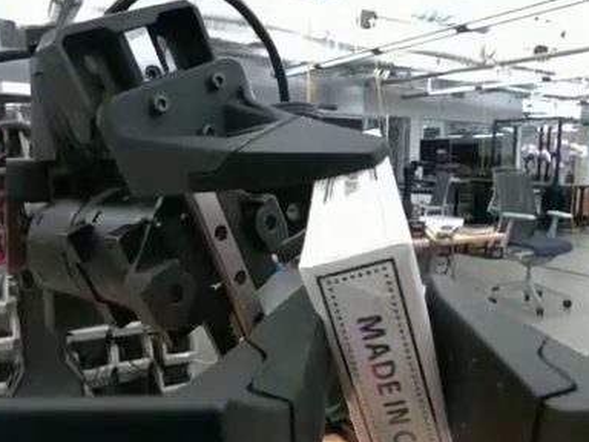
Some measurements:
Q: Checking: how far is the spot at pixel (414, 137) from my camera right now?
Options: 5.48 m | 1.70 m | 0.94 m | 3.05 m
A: 5.48 m
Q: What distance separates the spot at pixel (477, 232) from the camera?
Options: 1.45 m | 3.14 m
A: 3.14 m
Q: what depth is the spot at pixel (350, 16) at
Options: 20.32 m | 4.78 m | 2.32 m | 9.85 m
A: 4.78 m
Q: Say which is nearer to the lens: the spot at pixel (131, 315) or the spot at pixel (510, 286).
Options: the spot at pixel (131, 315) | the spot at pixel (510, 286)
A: the spot at pixel (131, 315)
